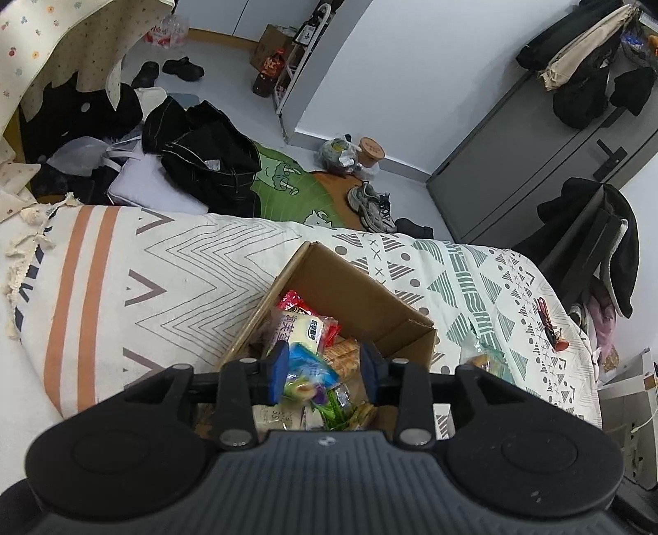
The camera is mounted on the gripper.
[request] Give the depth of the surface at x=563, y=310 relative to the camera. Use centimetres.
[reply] It's 64.9 cm away.
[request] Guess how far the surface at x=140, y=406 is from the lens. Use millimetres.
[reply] Somewhere near 63 mm.
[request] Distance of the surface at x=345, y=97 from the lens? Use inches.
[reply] The depth is 45.5 in.
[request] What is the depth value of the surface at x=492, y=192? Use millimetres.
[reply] About 1360 mm from the camera.
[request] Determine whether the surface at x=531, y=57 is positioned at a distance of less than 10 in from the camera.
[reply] No
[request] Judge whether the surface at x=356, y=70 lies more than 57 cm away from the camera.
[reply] Yes
